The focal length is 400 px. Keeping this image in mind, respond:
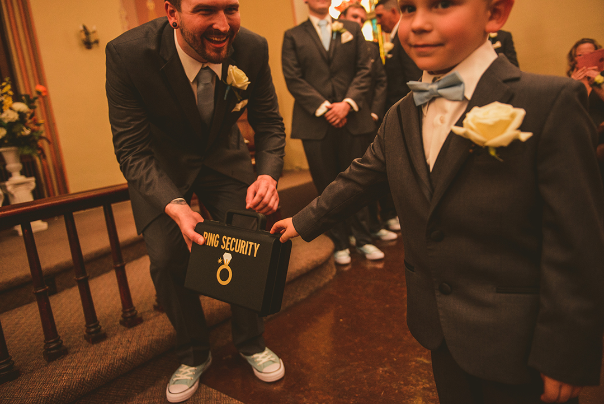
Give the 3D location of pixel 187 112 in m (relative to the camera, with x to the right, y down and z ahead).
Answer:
(-0.46, -0.36, 1.61)

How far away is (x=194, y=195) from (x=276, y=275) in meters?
3.32

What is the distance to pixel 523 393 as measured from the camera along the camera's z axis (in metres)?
0.90

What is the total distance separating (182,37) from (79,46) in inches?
139

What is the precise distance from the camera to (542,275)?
2.61 ft

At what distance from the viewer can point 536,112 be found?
78 centimetres

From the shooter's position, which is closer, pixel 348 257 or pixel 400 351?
pixel 400 351

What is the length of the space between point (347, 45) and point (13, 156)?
2961 millimetres

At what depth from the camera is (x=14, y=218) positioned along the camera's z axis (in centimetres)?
163

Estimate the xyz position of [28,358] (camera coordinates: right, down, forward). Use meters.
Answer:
(-1.18, 0.68, 1.72)

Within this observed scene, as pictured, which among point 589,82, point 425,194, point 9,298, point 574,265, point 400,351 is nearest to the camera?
point 574,265

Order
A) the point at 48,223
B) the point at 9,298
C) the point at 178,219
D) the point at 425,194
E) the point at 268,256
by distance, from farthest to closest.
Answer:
the point at 48,223, the point at 9,298, the point at 178,219, the point at 268,256, the point at 425,194

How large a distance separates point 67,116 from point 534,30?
505 cm

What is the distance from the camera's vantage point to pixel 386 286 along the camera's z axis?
99.5 inches

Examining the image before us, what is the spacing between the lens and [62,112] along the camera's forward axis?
4.25 metres

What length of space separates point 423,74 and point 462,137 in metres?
0.23

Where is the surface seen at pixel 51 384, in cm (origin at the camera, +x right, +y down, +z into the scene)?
(-99, 72, 157)

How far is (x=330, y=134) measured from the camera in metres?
2.95

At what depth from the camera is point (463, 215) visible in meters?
0.85

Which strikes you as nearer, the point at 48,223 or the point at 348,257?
the point at 348,257

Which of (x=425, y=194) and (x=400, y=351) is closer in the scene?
(x=425, y=194)

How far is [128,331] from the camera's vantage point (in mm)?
1904

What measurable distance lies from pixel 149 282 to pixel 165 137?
1162mm
